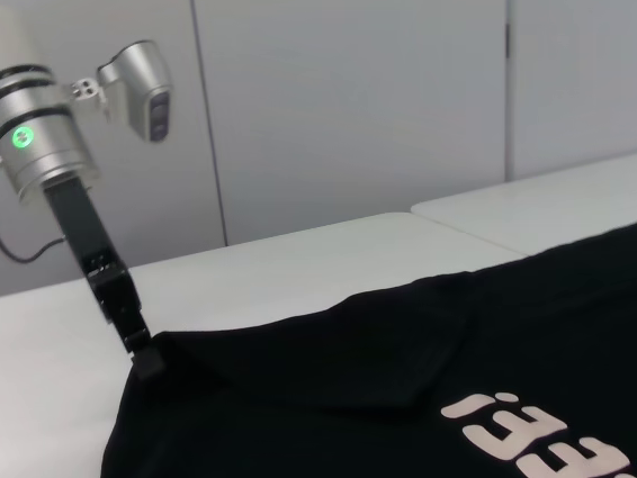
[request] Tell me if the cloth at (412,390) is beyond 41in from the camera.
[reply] No
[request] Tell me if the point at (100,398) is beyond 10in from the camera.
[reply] Yes
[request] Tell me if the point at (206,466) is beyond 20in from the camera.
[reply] No
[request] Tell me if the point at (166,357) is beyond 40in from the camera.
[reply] No
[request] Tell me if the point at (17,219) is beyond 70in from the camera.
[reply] No
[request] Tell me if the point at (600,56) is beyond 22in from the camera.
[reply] Yes
